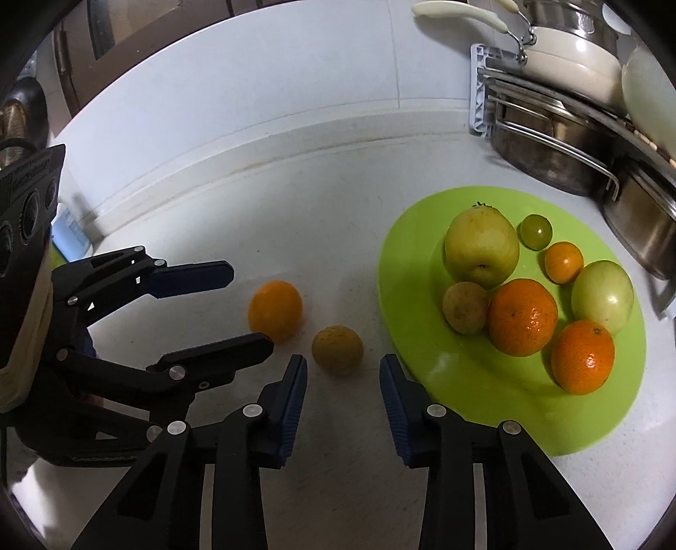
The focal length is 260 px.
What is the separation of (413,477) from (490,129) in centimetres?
46.0

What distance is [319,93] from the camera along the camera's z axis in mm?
289

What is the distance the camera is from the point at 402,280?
0.151 meters

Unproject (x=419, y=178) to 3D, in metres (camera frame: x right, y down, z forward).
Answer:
(0.085, -0.122, 0.256)

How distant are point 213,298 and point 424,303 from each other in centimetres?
15.4

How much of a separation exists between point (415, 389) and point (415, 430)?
2.1cm

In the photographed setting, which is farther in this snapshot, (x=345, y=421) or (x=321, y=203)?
(x=321, y=203)

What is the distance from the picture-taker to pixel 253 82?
0.837 ft

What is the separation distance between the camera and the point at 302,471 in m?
0.106

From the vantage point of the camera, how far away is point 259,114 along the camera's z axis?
0.968ft

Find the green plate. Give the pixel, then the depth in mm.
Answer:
[499,406], 99 mm

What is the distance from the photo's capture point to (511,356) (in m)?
0.120

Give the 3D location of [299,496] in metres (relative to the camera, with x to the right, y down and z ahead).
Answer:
(-0.021, 0.101, 0.098)

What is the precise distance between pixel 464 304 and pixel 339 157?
10.87 inches

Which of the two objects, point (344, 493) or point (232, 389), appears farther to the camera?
point (232, 389)

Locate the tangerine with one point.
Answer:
(582, 356)

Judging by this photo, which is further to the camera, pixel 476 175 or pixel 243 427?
pixel 476 175

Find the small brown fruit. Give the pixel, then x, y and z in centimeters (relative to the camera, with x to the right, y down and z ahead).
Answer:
(337, 350), at (-0.2, 2.9, 12.6)

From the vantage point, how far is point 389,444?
110 mm

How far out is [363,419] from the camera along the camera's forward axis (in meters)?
0.120
